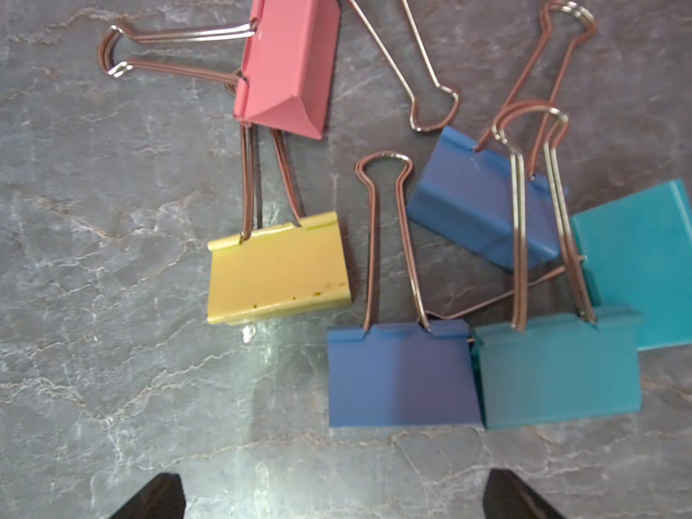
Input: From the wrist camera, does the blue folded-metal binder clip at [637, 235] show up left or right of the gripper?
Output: Right
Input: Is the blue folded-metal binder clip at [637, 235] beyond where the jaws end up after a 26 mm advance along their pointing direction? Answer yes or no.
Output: Yes
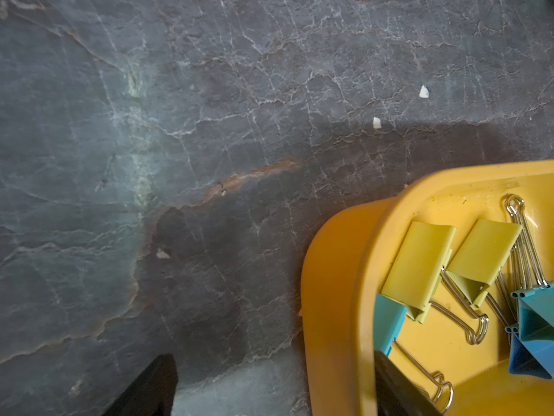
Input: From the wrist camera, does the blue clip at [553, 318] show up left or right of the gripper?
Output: Right
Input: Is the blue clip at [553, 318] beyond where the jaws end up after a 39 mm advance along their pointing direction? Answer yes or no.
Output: Yes
